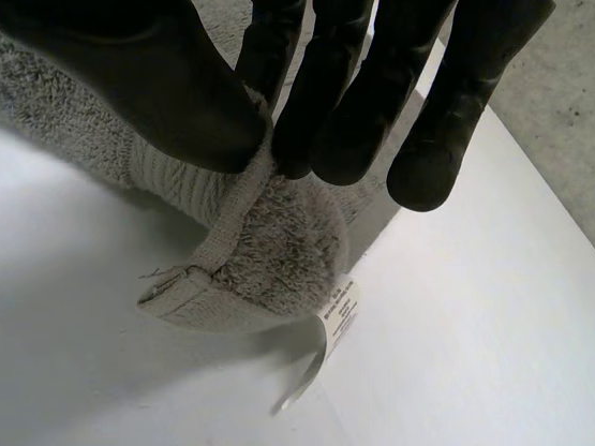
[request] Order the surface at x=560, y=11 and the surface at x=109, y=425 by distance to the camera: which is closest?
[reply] the surface at x=109, y=425
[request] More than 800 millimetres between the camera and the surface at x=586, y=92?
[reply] no
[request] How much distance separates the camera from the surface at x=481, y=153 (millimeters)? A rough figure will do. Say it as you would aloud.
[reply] five hundred two millimetres
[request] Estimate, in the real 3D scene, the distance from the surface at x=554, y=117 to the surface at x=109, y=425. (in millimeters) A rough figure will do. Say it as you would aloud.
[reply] six hundred thirty-one millimetres
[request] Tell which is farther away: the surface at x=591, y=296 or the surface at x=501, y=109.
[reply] the surface at x=501, y=109
